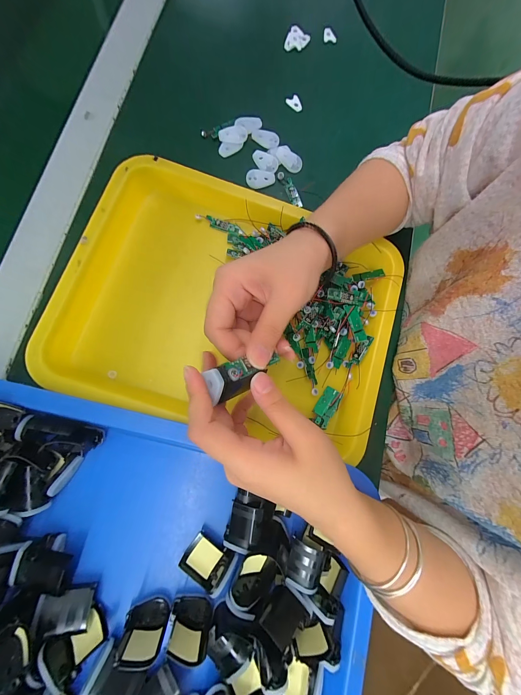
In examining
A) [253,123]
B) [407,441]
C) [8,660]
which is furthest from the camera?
[253,123]

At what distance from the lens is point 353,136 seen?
0.555 metres

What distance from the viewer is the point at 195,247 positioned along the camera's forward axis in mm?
299

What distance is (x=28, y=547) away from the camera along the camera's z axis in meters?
0.215

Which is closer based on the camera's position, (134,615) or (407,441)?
(134,615)

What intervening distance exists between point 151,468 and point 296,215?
1.008 feet

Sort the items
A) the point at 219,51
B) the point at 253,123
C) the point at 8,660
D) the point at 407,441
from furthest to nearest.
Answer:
the point at 219,51
the point at 253,123
the point at 407,441
the point at 8,660

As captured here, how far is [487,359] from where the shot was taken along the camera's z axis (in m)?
0.202

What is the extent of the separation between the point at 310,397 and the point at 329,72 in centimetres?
52.8

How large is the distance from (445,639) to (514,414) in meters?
0.166

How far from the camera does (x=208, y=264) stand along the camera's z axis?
298 millimetres

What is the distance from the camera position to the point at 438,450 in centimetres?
23.9

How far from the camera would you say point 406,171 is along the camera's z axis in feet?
0.812

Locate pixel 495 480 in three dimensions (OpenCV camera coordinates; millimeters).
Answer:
(174, 98, 192)

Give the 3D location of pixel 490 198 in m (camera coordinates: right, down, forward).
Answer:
(0.174, -0.112, 0.196)

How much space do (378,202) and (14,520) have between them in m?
0.412

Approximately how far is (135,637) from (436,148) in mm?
487

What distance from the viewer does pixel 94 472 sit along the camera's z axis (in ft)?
0.803

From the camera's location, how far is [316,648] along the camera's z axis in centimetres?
21.4

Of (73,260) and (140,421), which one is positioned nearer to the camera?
(140,421)

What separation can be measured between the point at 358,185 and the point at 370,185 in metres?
0.011

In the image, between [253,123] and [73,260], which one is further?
[253,123]

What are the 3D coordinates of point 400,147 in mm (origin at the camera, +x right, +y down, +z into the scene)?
(137, -196, 254)
